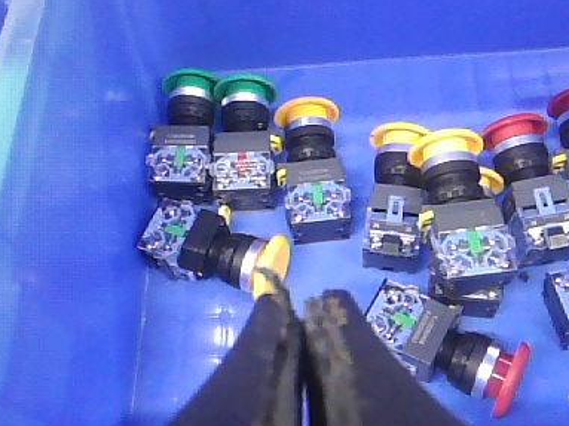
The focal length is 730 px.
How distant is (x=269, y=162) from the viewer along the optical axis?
0.406 m

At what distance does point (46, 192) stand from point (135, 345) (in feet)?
0.392

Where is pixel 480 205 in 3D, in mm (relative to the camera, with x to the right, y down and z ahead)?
(94, -4, 349)

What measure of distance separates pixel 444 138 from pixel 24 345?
0.711ft

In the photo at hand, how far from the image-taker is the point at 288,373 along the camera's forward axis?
10.0 centimetres

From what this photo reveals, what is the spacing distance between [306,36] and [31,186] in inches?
8.46

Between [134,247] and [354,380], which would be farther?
[134,247]

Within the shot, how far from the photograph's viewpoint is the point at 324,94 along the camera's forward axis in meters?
0.456

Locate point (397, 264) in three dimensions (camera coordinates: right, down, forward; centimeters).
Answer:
(6.0, 2.8, 38.8)

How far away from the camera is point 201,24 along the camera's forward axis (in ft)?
1.410

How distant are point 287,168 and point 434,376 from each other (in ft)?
0.440

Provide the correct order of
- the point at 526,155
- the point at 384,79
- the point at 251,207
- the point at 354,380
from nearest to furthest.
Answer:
the point at 354,380 < the point at 526,155 < the point at 251,207 < the point at 384,79

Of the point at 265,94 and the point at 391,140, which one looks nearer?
the point at 391,140

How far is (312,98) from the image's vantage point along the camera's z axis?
414mm

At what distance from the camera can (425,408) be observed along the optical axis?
8.2 cm

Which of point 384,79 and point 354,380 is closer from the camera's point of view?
point 354,380

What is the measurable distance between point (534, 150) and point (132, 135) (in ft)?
0.712

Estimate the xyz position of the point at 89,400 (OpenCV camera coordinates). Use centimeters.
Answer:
(-8.5, 8.1, 32.6)

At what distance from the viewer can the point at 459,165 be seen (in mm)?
361

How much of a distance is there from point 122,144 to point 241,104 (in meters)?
0.077

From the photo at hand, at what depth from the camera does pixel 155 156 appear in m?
0.414

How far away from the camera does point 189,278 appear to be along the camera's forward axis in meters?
0.396

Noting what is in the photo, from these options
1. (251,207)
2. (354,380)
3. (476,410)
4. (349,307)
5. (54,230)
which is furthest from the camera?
(251,207)
